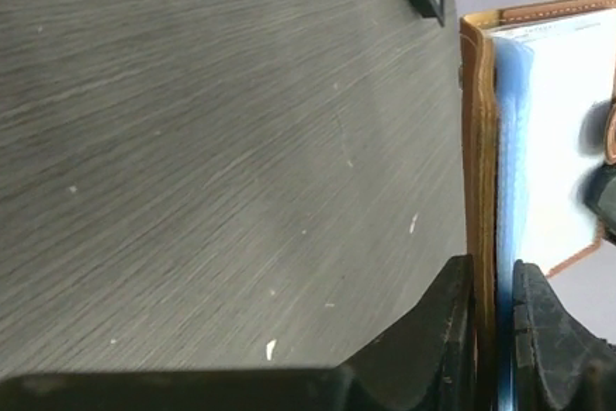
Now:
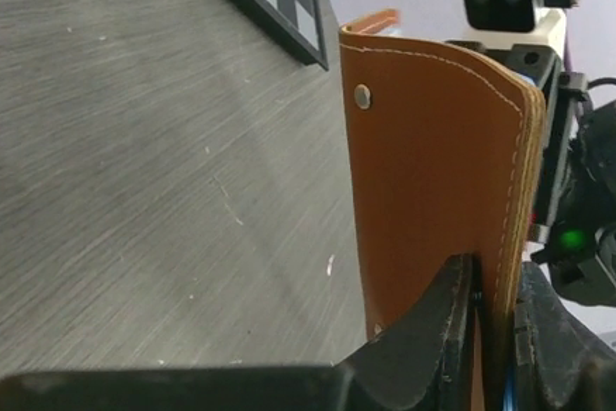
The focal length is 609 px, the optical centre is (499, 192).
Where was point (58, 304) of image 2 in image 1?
[201, 217]
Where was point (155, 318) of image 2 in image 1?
[274, 247]
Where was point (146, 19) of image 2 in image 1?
out of view
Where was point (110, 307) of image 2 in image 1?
[240, 228]
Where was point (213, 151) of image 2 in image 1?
[339, 88]
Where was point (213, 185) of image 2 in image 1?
[335, 122]
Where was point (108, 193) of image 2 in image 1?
[254, 112]
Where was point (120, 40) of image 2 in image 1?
out of view
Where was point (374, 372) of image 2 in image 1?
on the gripper
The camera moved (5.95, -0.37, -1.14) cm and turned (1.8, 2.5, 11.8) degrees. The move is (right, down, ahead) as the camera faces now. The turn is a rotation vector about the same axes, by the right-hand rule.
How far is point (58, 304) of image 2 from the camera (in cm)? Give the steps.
Match in image 1: (201, 217)
Lens distortion: small
Without the rotation = (201, 217) rotated by (-1.8, -2.5, -11.8) degrees = (180, 302)
Disparity in x = 180 - 58 = 122 px
Pixels from centre = 180 - 499 = -319 px
Depth = (focal length × move right - pixels from centre × move ahead) / disparity = (609 × 5.95 - (-319) × (-1.14)) / 122 = (3623.55 - 363.66) / 122 = 3259.89 / 122 = 26.7 cm
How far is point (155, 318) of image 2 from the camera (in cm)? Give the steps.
Match in image 1: (274, 247)
Lens distortion: small
Without the rotation = (274, 247) rotated by (-1.8, -2.5, -11.8) degrees = (261, 316)
Disparity in x = 261 - 155 = 106 px
Pixels from centre = 261 - 499 = -238 px
Depth = (focal length × move right - pixels from centre × move ahead) / disparity = (609 × 5.95 - (-238) × (-1.14)) / 106 = (3623.55 - 271.32) / 106 = 3352.23 / 106 = 31.6 cm
